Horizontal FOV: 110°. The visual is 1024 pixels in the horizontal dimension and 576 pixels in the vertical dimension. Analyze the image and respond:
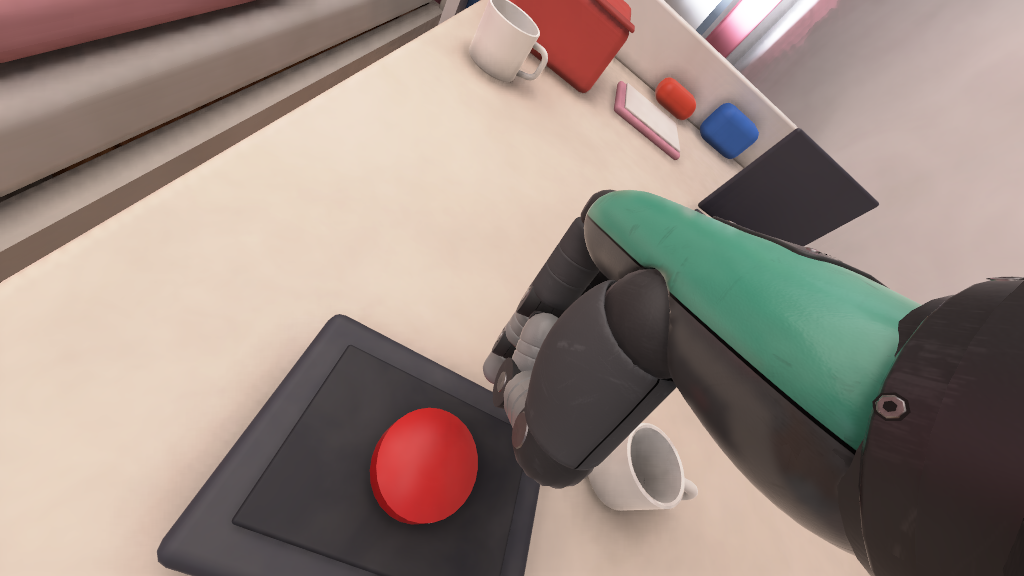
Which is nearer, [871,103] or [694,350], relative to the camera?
[694,350]

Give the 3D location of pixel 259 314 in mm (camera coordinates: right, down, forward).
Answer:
(-187, 20, 269)

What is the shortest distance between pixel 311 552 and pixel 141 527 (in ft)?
0.327

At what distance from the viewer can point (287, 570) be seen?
16.6cm

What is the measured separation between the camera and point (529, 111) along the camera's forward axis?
2.195ft

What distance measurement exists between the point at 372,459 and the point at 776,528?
19.98 inches

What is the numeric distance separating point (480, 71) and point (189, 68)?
2.032ft

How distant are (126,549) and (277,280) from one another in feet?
0.569

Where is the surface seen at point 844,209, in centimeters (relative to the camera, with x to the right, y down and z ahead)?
(69.9, -16.5, 76.4)

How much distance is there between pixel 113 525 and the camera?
0.609 ft

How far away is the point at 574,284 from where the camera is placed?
0.169m

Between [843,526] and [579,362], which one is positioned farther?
[579,362]

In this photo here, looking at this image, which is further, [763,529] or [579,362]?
[763,529]

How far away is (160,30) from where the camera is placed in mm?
702

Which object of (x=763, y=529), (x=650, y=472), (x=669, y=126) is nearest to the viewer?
(x=650, y=472)

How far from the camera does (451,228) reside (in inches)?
16.36

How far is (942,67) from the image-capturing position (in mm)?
984

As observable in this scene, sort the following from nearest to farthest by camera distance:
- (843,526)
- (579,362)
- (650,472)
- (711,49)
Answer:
(843,526) < (579,362) < (650,472) < (711,49)

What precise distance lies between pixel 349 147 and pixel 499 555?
1.312 feet

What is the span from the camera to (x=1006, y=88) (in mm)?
825

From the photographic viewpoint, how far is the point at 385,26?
57.91 inches

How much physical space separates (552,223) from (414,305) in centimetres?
26.1

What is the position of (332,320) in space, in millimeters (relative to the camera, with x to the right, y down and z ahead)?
(-116, 21, 235)
